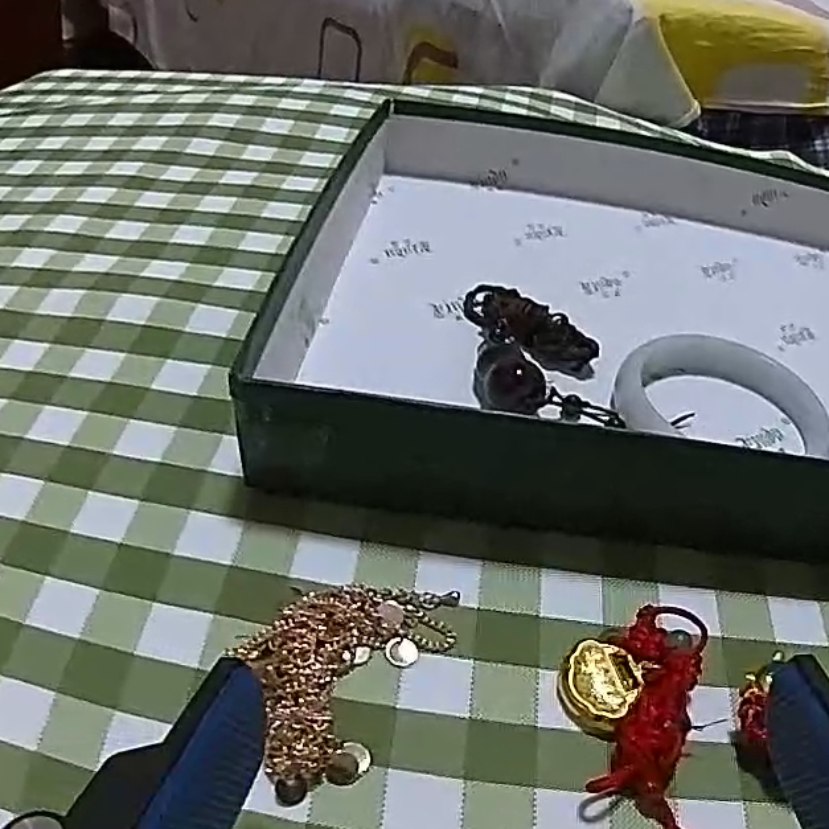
[request] Could you tell me how far apart the gold pendant charm at <595, 685> and the box at <647, 238> really are? Tell me briefly.
[reply] Roughly 22.3 cm.
[request] open gripper how much for the gold pendant charm at <595, 685>? Tell me briefly.
[reply] It measures about 1.7 cm.
[request] Which sits closer to the camera, the box at <647, 238> or the gold pendant charm at <595, 685>, in this frame? Tell me briefly.
[reply] I'd say the gold pendant charm.
